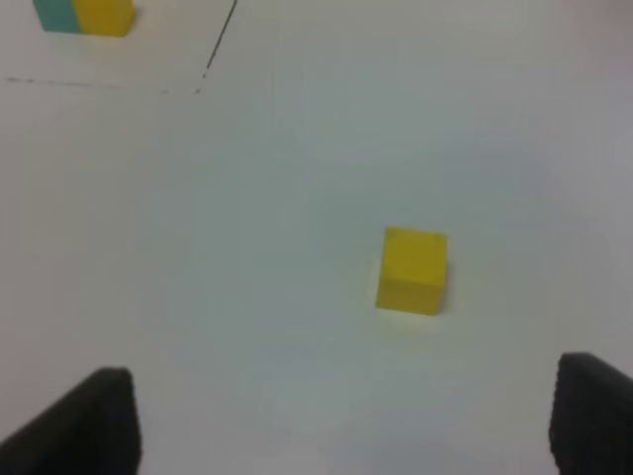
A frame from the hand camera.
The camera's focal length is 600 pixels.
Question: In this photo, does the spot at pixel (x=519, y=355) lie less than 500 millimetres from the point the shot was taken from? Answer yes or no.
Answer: Yes.

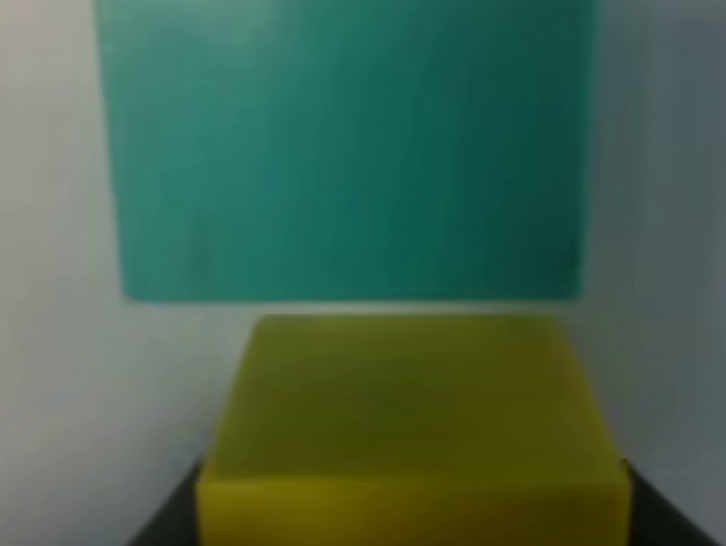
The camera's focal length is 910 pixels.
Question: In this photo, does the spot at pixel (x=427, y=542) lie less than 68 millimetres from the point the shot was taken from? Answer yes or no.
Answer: No.

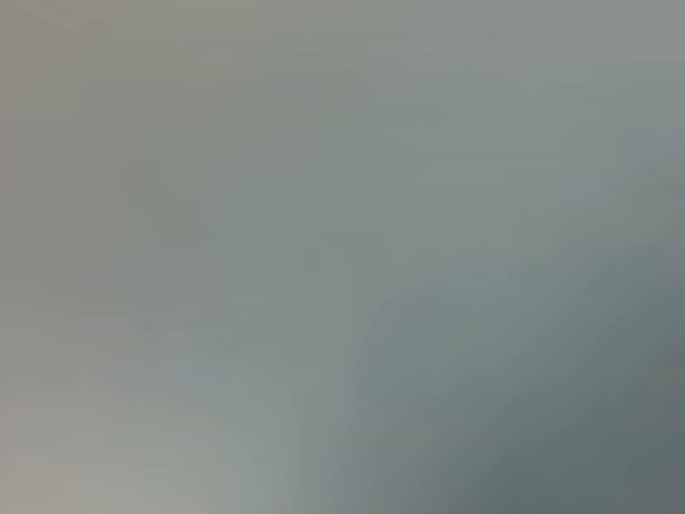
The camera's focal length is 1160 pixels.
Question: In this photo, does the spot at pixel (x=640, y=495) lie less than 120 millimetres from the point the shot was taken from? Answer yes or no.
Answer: No.

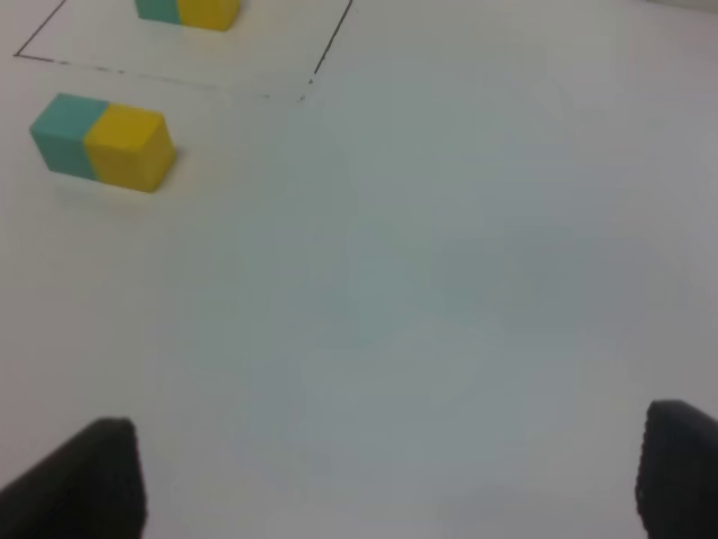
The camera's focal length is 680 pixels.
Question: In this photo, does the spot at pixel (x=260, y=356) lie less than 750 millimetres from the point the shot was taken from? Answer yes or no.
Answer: Yes.

